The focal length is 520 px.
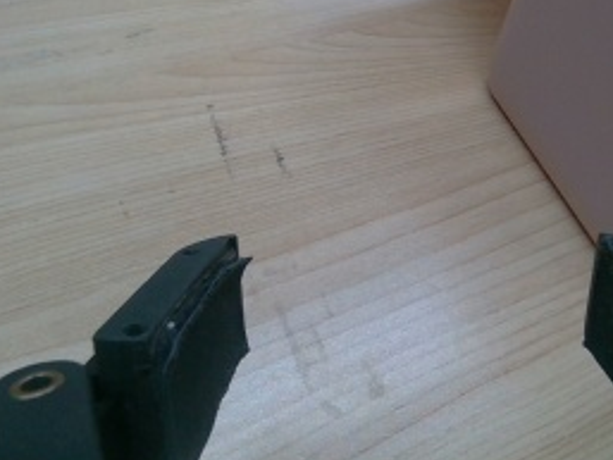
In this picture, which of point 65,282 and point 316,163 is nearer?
point 65,282

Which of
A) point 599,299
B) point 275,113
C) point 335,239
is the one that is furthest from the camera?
point 275,113

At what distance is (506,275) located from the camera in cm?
19.5

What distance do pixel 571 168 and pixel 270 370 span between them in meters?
0.145

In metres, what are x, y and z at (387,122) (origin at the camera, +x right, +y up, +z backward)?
(0.037, 0.048, -0.232)

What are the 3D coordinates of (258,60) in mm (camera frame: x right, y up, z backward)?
(-22, 80, -248)

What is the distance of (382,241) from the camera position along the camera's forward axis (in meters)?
0.202

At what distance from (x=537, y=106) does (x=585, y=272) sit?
73 mm

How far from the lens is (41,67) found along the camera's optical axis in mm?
242

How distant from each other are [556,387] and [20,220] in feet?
0.673

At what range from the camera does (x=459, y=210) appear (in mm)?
209

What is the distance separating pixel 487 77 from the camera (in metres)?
0.248

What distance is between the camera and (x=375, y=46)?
0.840 ft

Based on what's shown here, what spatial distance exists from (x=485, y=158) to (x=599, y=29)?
0.227ft

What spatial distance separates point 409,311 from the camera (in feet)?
0.615

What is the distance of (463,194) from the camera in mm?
213

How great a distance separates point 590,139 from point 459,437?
122 mm

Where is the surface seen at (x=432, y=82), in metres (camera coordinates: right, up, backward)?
(0.061, 0.071, -0.245)

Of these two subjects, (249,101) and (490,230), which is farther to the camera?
(249,101)

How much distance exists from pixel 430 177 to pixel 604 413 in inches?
4.39

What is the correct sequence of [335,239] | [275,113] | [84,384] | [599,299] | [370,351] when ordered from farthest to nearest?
[275,113] → [335,239] → [370,351] → [599,299] → [84,384]

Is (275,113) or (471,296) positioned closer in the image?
(471,296)

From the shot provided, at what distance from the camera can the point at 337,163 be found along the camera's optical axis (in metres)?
0.220
